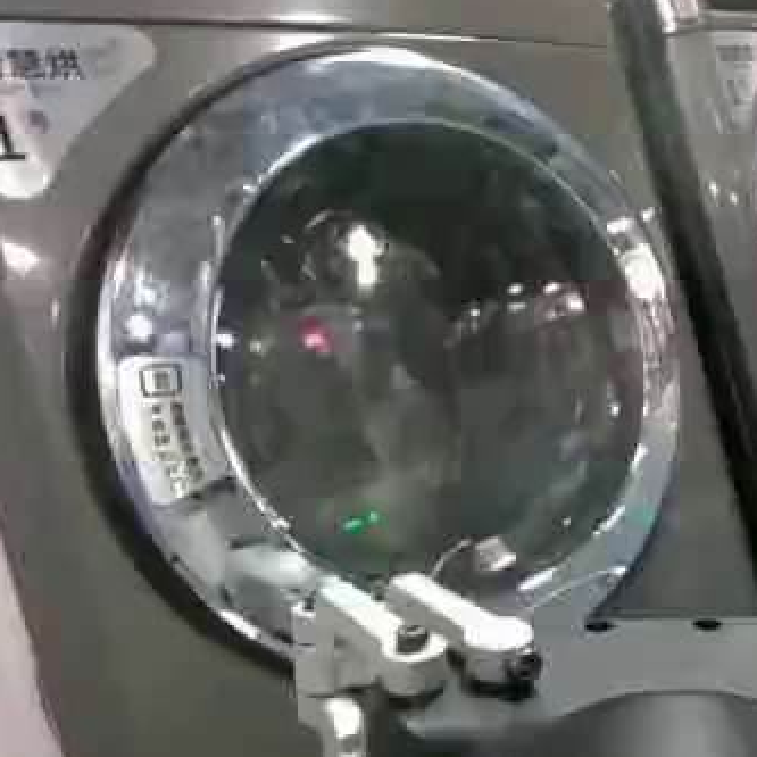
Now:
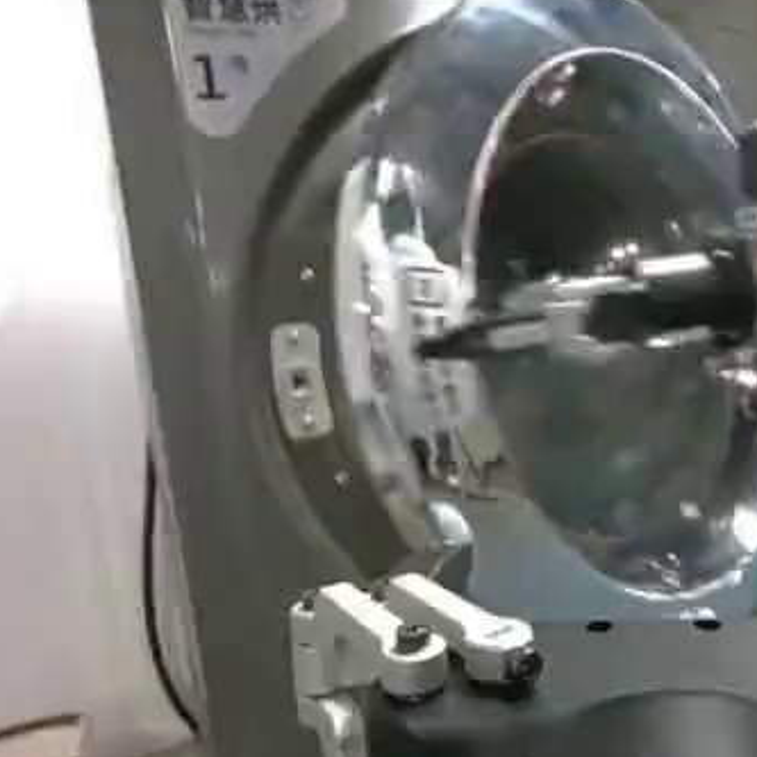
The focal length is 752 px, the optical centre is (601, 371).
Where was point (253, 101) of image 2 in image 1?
[57, 158]
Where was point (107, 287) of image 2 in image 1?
out of view
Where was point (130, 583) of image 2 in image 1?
[25, 650]
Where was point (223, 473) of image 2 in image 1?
[65, 541]
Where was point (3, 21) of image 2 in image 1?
out of view
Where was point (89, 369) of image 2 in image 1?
out of view
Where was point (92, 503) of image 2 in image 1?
out of view
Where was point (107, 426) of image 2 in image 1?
out of view
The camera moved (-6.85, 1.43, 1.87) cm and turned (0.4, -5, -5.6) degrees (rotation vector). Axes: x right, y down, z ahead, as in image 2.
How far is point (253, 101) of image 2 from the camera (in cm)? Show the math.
Match in image 1: (57, 158)
Lens distortion: small
Corrected for the turn = (57, 158) rotated by (-0.4, 5, 5.6) degrees = (173, 129)
Shift in x = 173 - 253 = -80 px
Pixels from centre = 173 - 601 = -428 px
Depth = (focal length * move right - pixels from centre * move ahead) / shift = (752 * (-6.85) - (-428) * 1.87) / (-80) = (-5151.2 - (-800.36)) / (-80) = -4350.84 / (-80) = 54.4 cm
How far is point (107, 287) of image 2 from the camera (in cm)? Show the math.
Match in image 1: out of view, so can't triangulate
Estimated depth ~ 130.6 cm
